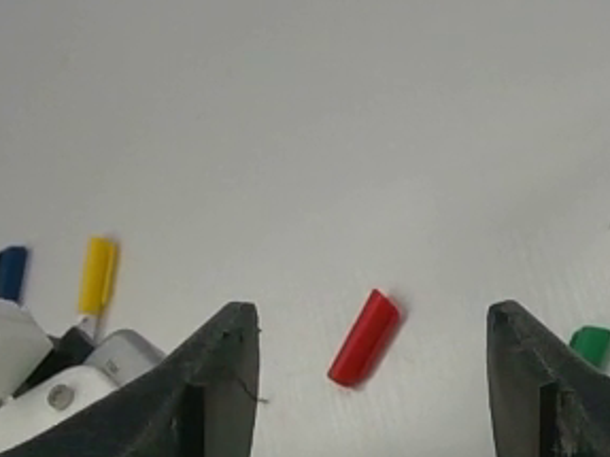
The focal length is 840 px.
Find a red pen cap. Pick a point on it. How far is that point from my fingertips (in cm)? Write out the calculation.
Where the fingertips would meet: pixel (371, 321), depth ≈ 15.0 cm
Red pen cap: pixel (379, 315), depth ≈ 34.3 cm
Forward = object depth - fingertip depth = 34.3 - 15.0 = 19.3 cm
Right of the fingertips ≈ 0.2 cm
Down from the fingertips ≈ 1.8 cm
Distance = √(forward² + right² + down²) = √(19.3² + 0.2² + 1.8²) = 19.4 cm
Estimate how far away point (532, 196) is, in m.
0.34
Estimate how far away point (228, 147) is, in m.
0.42
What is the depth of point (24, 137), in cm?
50.4
